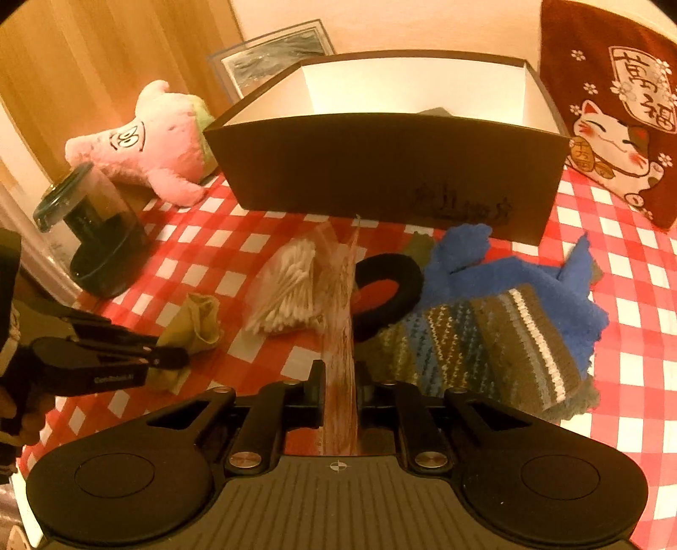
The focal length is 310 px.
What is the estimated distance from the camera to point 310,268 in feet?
0.89

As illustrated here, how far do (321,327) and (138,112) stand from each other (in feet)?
1.43

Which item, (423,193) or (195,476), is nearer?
(195,476)

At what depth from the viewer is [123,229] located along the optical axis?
12.37 inches

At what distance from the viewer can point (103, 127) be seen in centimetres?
33.5

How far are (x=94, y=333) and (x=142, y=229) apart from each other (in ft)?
0.67

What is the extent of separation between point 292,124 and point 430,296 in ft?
0.59

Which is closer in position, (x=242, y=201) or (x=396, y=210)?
(x=396, y=210)

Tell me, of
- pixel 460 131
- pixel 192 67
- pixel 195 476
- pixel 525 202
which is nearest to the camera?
pixel 195 476

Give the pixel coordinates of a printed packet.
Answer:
(340, 338)

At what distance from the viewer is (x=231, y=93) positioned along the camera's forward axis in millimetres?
439

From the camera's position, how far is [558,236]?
25.3 centimetres

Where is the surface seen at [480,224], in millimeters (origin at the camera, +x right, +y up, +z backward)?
(116, 55, -236)

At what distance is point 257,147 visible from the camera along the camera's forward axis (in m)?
0.28

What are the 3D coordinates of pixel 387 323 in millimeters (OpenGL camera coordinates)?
(34, -21, -219)

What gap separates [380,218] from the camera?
0.31 metres

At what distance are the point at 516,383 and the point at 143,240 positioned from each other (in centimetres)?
42.6

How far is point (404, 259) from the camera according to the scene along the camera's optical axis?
0.23 metres
